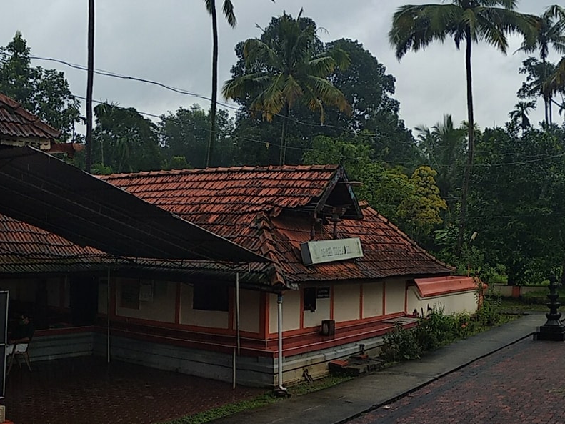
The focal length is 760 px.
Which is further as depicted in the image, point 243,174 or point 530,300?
point 530,300

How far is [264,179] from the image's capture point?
1827cm

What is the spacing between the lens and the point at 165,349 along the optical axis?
1648 centimetres

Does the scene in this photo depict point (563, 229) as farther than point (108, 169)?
No

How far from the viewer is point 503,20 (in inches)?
1241

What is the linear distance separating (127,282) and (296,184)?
452 centimetres

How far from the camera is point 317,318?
1657cm

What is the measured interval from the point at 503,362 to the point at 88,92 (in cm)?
1836

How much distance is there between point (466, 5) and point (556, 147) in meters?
9.12

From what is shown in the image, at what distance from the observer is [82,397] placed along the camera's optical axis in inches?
524

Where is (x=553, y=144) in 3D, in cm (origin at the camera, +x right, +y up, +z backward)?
(1297, 316, -3633)

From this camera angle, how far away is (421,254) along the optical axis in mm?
21332

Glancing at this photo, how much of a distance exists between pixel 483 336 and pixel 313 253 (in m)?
9.23

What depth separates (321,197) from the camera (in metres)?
16.5

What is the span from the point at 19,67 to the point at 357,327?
1013 inches

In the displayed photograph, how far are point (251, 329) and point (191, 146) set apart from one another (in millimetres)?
52473

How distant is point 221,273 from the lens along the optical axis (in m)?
14.4

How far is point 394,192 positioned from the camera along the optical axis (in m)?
34.4

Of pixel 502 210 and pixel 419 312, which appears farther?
pixel 502 210

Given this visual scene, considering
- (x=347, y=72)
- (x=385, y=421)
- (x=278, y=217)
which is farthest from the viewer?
(x=347, y=72)

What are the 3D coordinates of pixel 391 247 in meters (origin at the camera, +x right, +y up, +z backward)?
(2.90, -0.97, -20.18)

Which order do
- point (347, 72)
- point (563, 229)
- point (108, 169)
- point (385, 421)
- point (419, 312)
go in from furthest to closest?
point (347, 72), point (108, 169), point (563, 229), point (419, 312), point (385, 421)

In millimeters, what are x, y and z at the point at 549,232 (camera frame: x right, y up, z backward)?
(12232, -973, -34533)
